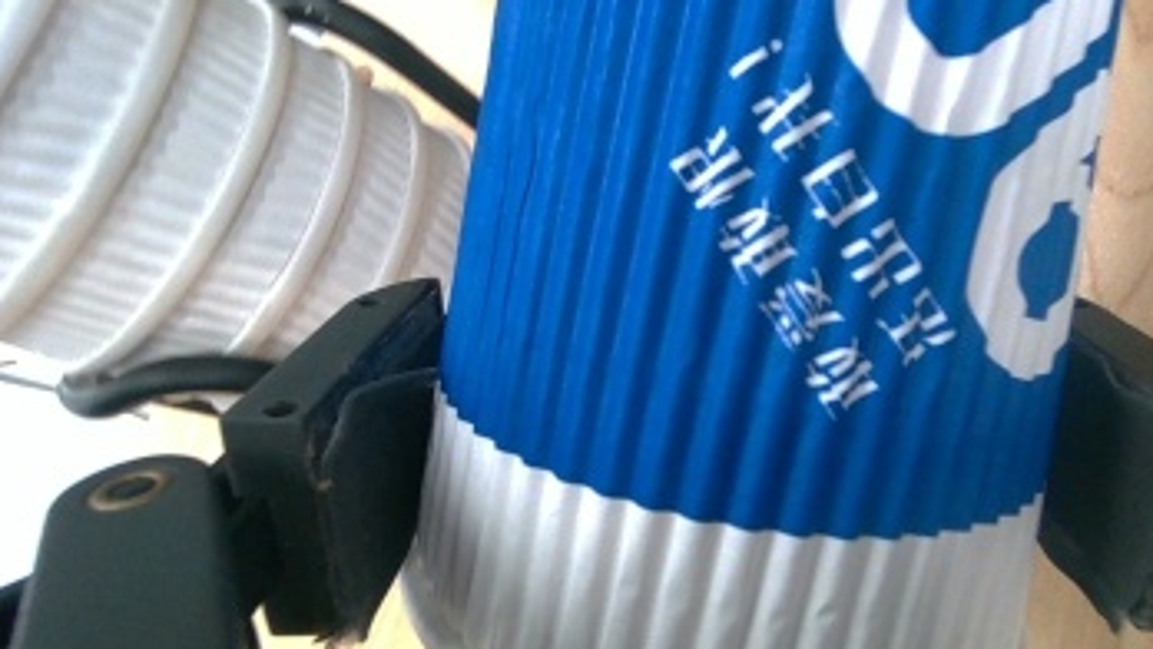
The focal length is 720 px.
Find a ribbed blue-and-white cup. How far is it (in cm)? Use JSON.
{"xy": [763, 299], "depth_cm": 4.8}
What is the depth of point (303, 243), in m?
0.118
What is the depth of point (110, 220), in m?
0.101
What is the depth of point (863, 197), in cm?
4.6
